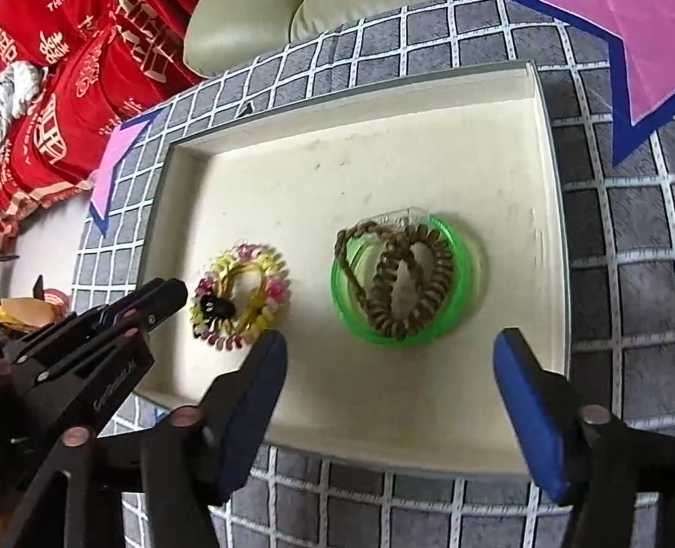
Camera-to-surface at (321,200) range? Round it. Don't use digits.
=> Twenty-six centimetres
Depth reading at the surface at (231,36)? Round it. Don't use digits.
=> Fifty-three centimetres
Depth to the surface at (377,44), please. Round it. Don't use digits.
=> Twenty-seven centimetres
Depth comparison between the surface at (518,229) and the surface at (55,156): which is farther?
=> The surface at (55,156)
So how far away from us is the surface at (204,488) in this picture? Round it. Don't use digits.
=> Seven centimetres
